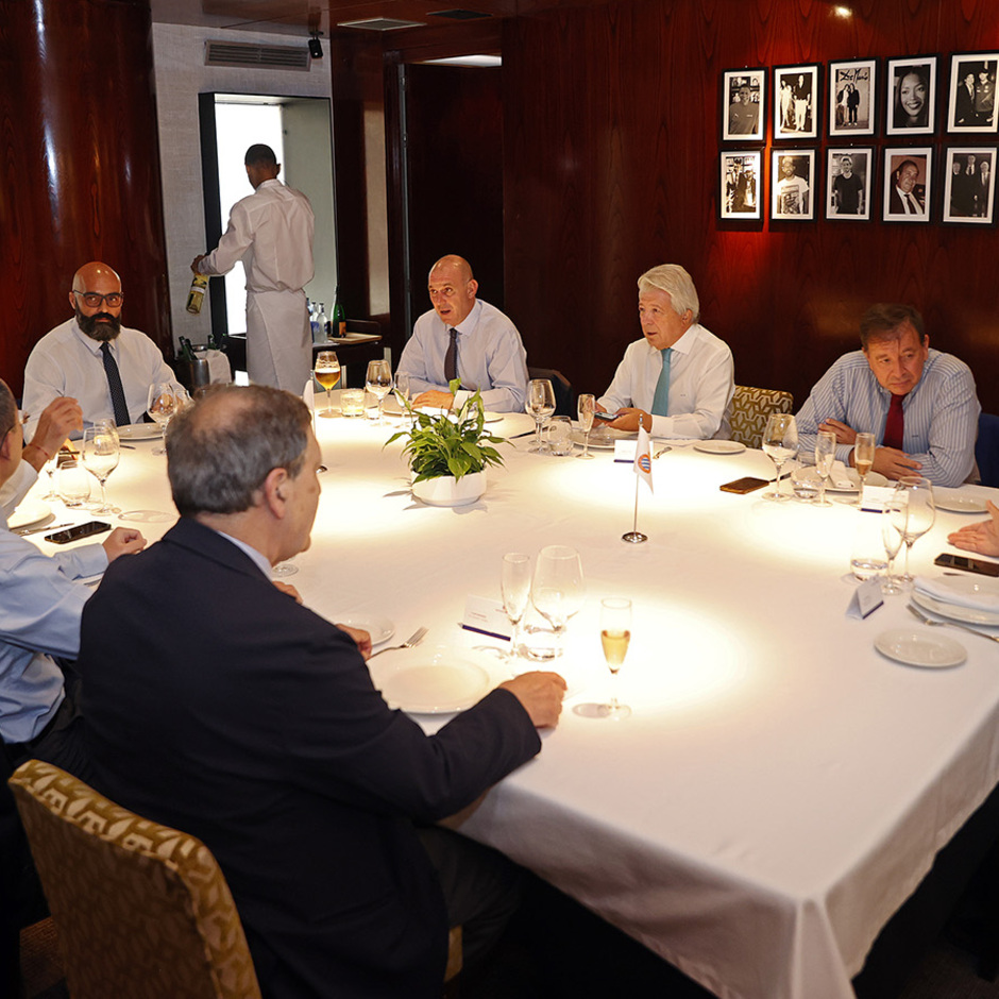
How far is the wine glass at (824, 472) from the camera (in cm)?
295.7
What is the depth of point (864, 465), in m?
2.867
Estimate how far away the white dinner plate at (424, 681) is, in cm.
188.9
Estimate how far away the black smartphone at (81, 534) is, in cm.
276.0
